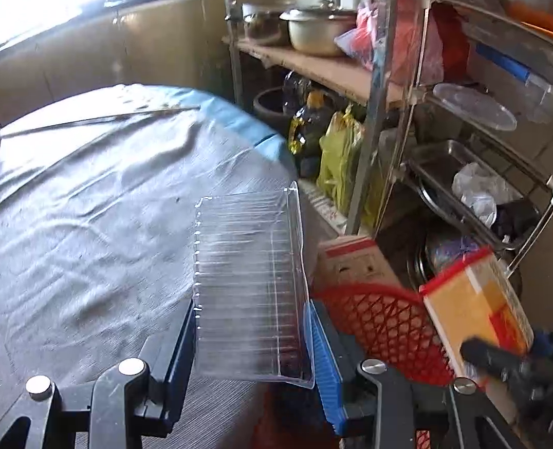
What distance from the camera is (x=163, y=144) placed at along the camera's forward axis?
1.379 ft

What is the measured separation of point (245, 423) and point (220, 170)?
0.275 meters

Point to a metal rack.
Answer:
(480,90)

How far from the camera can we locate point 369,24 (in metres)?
0.550

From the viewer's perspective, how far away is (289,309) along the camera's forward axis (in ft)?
0.388

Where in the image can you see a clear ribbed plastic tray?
[249,279]

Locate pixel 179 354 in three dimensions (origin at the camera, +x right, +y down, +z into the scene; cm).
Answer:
(-2.8, 3.8, 8.3)

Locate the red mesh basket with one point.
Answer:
(383, 326)

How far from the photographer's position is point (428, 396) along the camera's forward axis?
0.070 metres

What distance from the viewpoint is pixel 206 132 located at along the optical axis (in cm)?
41.6

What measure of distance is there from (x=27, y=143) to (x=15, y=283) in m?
0.385

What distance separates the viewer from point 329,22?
676 millimetres

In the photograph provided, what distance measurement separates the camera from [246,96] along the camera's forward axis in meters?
1.144

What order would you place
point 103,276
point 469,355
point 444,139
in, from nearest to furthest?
point 469,355, point 103,276, point 444,139

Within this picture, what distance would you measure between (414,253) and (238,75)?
2.718ft

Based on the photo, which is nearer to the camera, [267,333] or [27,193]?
[267,333]

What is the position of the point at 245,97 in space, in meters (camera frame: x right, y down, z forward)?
(-0.111, -0.486, 1.141)

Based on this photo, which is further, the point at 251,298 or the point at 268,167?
the point at 268,167

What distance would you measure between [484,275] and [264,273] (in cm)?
14.6

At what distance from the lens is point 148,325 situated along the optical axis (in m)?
0.233
